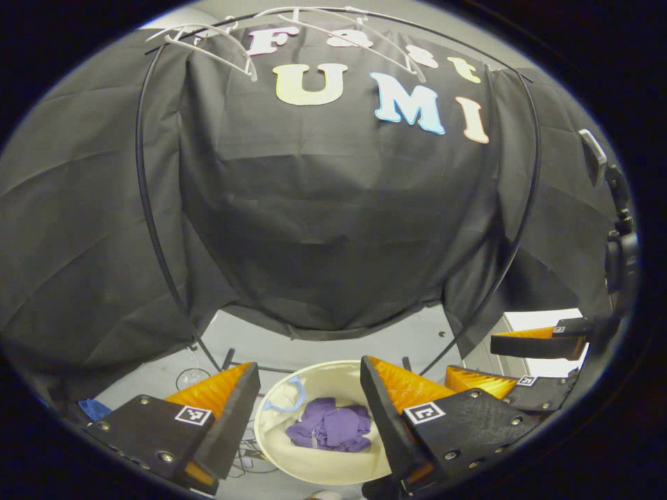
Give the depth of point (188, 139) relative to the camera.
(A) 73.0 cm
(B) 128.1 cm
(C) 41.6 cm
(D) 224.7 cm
(A)
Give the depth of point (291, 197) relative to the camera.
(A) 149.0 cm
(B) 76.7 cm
(B)
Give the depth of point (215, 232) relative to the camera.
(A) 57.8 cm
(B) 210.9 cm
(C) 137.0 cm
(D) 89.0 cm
(D)
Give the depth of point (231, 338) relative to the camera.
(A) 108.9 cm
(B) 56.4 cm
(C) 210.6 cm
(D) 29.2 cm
(A)
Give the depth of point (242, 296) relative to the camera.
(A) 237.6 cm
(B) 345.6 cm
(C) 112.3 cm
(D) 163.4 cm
(C)
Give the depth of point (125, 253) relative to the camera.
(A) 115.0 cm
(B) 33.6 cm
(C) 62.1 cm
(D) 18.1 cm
(C)
